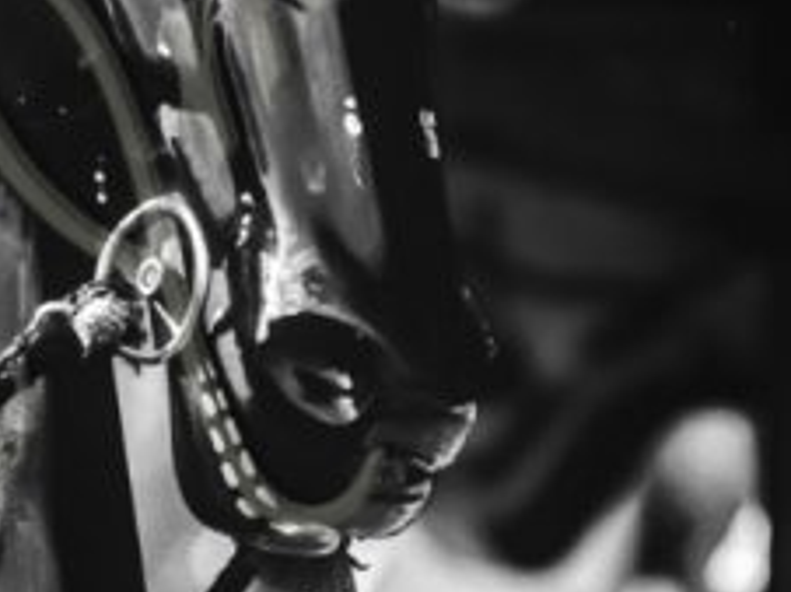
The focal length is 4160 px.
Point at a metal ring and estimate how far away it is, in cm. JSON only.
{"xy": [159, 274], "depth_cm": 136.6}
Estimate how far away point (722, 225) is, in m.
1.581
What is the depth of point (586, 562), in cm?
159.8
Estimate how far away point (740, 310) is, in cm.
157.7
